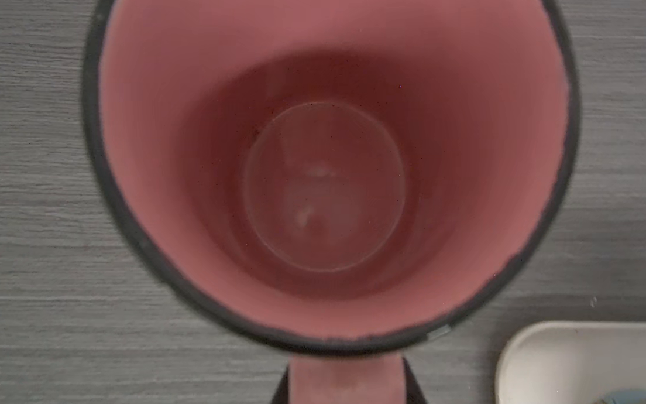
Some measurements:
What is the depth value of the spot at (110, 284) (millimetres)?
238 mm, roughly.

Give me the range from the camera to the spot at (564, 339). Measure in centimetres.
I'd say 22.5 cm.

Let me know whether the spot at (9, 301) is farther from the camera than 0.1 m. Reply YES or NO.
YES

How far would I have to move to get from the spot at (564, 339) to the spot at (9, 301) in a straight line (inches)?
They're about 12.4 in apart.

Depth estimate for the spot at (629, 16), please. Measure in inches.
I'd estimate 10.4 in.

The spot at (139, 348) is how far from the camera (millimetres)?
Its depth is about 232 mm.

